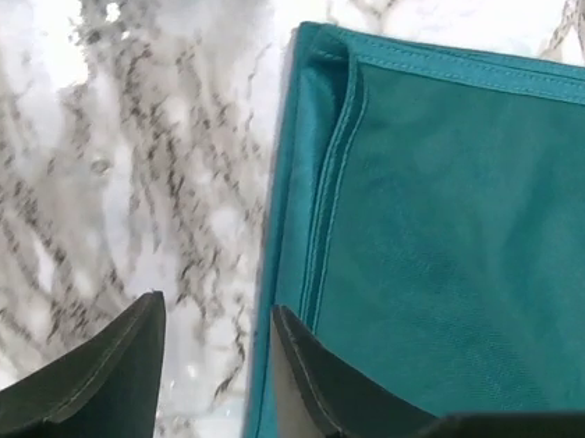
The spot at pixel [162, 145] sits 18.2 centimetres from the camera.
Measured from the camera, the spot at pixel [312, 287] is 20.0 centimetres away.
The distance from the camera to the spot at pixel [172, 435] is 19.7 centimetres.
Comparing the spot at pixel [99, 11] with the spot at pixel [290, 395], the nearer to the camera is the spot at pixel [290, 395].
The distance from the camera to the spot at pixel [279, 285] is 19.8 centimetres.
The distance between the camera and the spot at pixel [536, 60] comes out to 21.5 centimetres.
